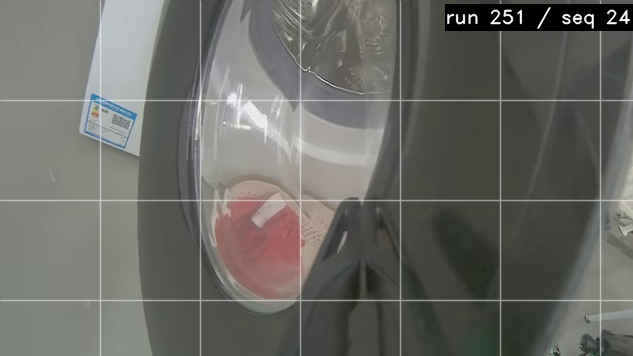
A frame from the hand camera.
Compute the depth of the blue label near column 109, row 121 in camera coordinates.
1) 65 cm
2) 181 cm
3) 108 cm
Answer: 1
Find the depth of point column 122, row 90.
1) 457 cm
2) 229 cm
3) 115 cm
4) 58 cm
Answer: 4
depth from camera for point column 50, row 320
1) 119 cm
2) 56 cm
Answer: 2
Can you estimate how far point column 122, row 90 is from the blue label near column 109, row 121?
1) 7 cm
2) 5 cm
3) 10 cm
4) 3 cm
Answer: 3
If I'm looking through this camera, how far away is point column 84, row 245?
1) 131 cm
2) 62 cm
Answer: 2
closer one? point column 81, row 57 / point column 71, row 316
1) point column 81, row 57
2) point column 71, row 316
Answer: 2
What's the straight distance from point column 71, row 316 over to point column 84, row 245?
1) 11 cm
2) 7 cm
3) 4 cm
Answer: 1
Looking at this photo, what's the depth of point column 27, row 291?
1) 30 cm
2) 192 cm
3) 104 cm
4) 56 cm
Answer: 4
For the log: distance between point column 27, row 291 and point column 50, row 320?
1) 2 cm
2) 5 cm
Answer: 2
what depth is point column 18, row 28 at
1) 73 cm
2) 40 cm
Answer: 1
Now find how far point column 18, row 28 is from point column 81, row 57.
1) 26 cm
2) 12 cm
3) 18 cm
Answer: 2
